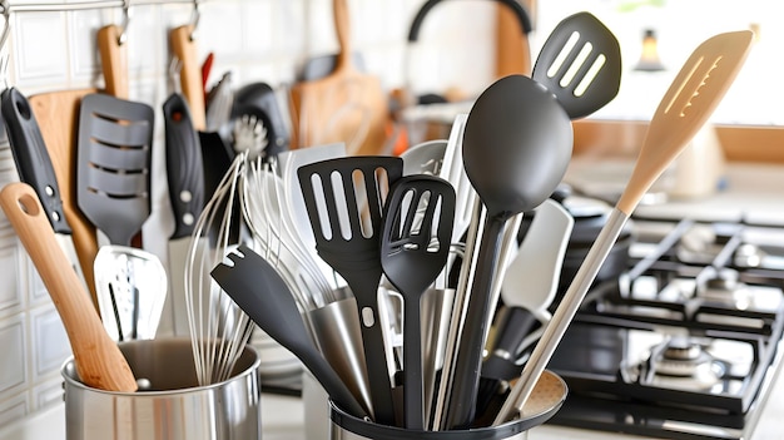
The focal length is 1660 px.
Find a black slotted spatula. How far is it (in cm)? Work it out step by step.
Location: (355, 246)
Edges: (340, 158), (387, 424)
Size in pixels = √((387 − 340)² + (424 − 158)²) = 270 px
Actual size ≈ 17.7 cm
Depth = focal length × actual size / size in pixels = 1660 × 17.7 / 270 = 108.8 cm
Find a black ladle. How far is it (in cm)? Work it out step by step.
Location: (506, 191)
Edges: (453, 426), (529, 78)
Size in pixels = √((529 − 453)² + (426 − 78)²) = 356 px
Actual size ≈ 22.5 cm
Depth = focal length × actual size / size in pixels = 1660 × 22.5 / 356 = 104.9 cm
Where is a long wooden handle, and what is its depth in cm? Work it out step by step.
Location: (189, 74)
Edges: (179, 26), (202, 130)
Size in pixels = √((202 − 179)² + (130 − 26)²) = 107 px
Actual size ≈ 9.5 cm
Depth = focal length × actual size / size in pixels = 1660 × 9.5 / 107 = 147.4 cm
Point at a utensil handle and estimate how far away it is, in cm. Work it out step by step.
Location: (457, 317)
Edges: (437, 430), (477, 197)
Size in pixels = √((477 − 437)² + (430 − 197)²) = 236 px
Actual size ≈ 15.7 cm
Depth = focal length × actual size / size in pixels = 1660 × 15.7 / 236 = 110.4 cm
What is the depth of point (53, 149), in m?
1.31
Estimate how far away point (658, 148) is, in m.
1.09
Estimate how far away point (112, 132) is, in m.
1.36
